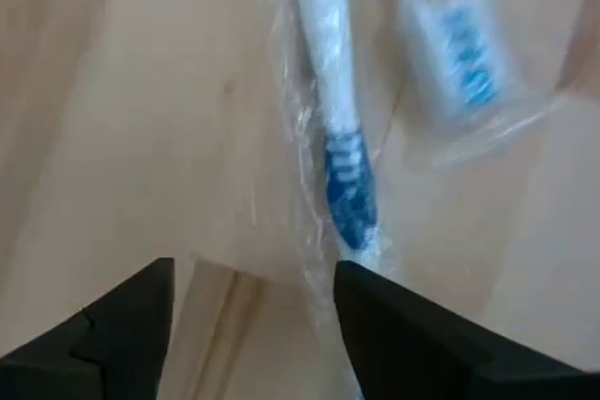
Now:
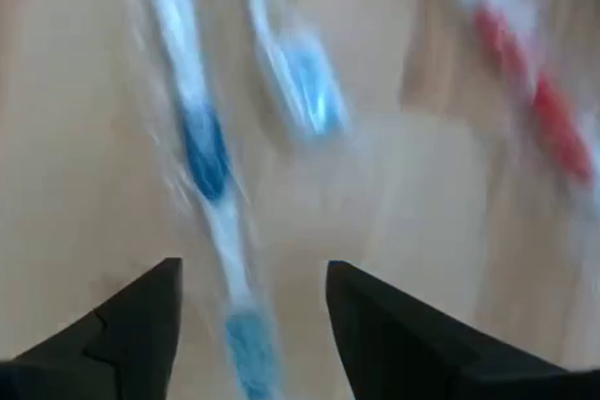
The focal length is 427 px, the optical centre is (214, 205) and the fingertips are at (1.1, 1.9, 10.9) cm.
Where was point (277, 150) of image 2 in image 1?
[412, 133]
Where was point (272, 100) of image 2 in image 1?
[412, 68]
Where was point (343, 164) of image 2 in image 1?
[490, 148]
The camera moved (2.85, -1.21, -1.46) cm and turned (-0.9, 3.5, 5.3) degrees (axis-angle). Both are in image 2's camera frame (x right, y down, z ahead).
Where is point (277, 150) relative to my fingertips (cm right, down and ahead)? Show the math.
Match in image 1: (412, 133)
Lens distortion: small
Without the rotation = (412, 133) rotated by (0.9, -3.5, -5.3) degrees = (374, 112)
Shift in x = 374 − 277 = 97 px
Pixels from centre = 374 − 214 = 160 px
Depth = (focal length × move right − pixels from centre × move ahead) ÷ shift = (427 × 2.85 − 160 × (-1.46)) ÷ 97 = (1216.95 − (-233.6)) ÷ 97 = 1450.55 ÷ 97 = 15.0 cm
Right of the camera = (x − centre x) × depth ÷ focal length = (277 − 214) × 15.0 ÷ 427 = 2.2 cm
Down from the camera = (y − centre y) × depth ÷ focal length = (150 − 205) × 15.0 ÷ 427 = -1.9 cm
Offset = (right, down, depth) − fingertips = (2.2, -1.9, 15.0) − (1.1, 1.9, 10.9) = (1.1, -3.8, 4.1) cm
Between the fingers? no
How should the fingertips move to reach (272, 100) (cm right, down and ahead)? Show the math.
Match in image 1: (412, 68)
Lens distortion: small
Without the rotation = (412, 68) rotated by (0.9, -3.5, -5.3) degrees = (369, 48)
Shift in x = 369 − 272 = 97 px
Pixels from centre = 369 − 214 = 155 px
Depth = (focal length × move right − pixels from centre × move ahead) ÷ shift = (427 × 2.85 − 155 × (-1.46)) ÷ 97 = (1216.95 − (-226.3)) ÷ 97 = 1443.25 ÷ 97 = 14.9 cm
Right of the camera = (x − centre x) × depth ÷ focal length = (272 − 214) × 14.9 ÷ 427 = 2.0 cm
Down from the camera = (y − centre y) × depth ÷ focal length = (100 − 205) × 14.9 ÷ 427 = -3.7 cm
Offset = (right, down, depth) − fingertips = (2.0, -3.7, 14.9) − (1.1, 1.9, 10.9) = (0.9, -5.6, 4.0) cm
Between the fingers? no
